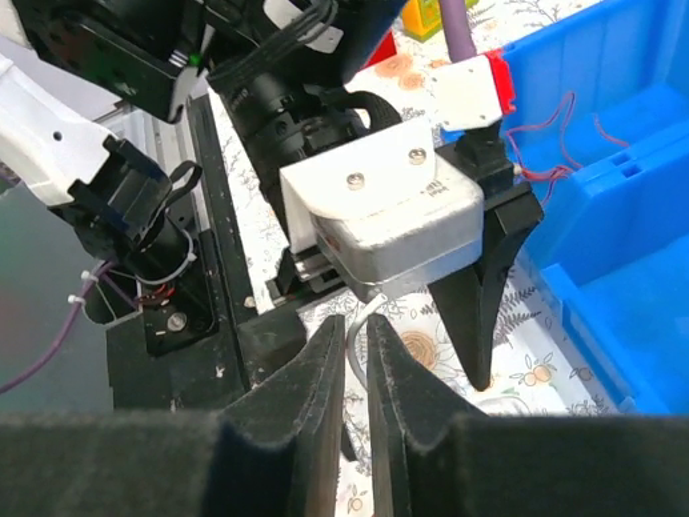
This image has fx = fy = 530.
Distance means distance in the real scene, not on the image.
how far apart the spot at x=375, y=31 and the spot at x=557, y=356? 11 in
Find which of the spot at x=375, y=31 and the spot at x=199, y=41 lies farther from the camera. the spot at x=199, y=41
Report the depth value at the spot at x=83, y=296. 22 in
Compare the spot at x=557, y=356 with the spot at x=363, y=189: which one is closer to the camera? the spot at x=363, y=189
